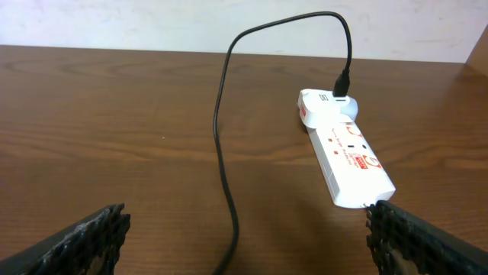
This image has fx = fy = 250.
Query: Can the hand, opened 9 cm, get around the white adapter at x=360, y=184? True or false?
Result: True
